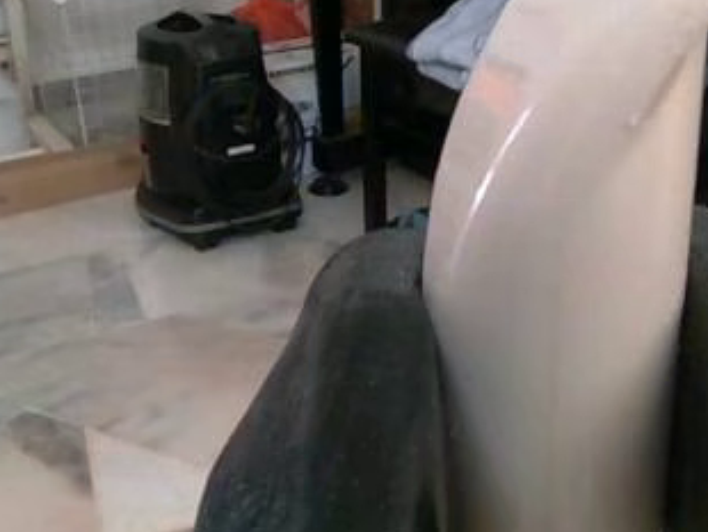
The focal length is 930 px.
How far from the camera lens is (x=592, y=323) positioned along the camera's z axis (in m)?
0.07

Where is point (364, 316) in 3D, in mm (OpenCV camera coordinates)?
(1, 4, 72)

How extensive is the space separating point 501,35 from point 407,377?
2.7cm

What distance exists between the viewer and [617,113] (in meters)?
0.06

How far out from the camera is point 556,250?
6.5 centimetres

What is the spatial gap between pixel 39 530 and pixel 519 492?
3.842 feet

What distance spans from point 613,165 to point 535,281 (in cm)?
1.0

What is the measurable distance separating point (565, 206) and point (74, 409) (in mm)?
1357

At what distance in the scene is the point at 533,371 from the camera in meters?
0.07

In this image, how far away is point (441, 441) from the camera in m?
0.07

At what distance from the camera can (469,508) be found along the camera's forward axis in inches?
3.12

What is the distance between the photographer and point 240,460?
6.5 centimetres

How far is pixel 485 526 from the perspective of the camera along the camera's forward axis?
0.260 ft

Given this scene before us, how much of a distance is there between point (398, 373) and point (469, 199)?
0.01 meters

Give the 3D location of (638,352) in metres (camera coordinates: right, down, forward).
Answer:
(0.022, 0.007, 0.069)

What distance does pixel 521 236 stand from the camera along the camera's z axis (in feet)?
0.21

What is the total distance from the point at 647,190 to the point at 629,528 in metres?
0.03

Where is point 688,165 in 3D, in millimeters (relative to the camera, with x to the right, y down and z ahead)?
(25, -8, 67)
